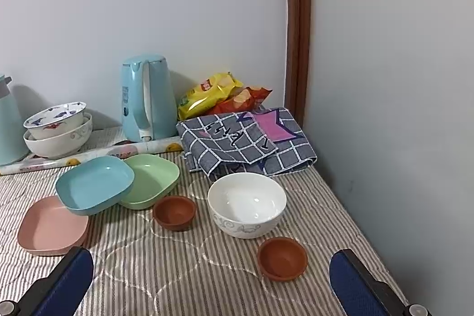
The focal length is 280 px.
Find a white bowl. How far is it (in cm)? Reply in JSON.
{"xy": [247, 203], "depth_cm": 46.9}
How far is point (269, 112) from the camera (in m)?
0.657
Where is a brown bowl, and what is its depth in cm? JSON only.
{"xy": [280, 256], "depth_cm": 38.3}
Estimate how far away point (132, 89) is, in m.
0.563
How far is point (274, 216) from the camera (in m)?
0.390
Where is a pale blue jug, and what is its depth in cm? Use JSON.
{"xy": [3, 129], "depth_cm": 58.7}
